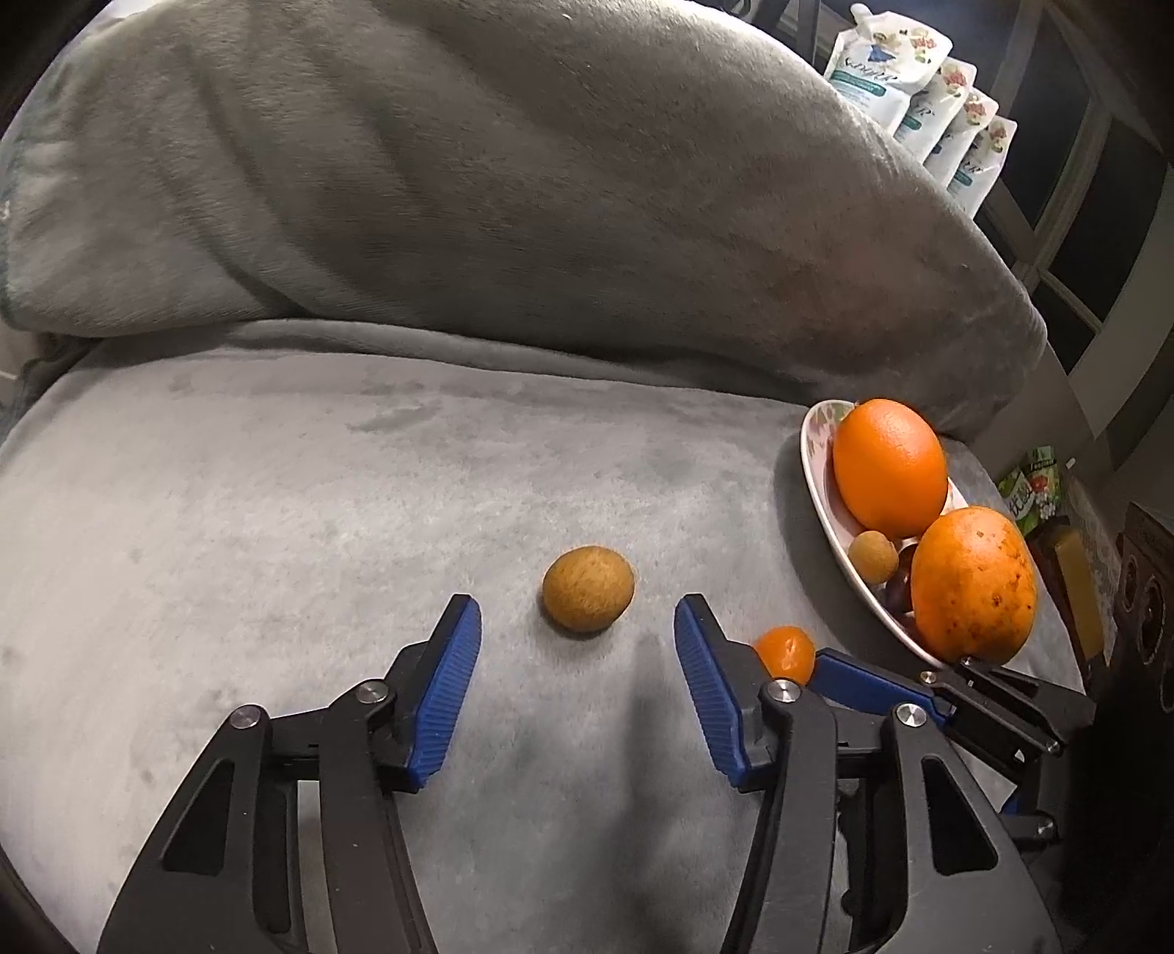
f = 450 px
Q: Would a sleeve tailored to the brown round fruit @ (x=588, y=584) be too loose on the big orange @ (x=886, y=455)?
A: No
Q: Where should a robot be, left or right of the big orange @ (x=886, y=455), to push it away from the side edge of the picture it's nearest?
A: Right
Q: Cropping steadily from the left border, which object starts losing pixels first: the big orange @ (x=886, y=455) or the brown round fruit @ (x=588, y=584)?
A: The brown round fruit
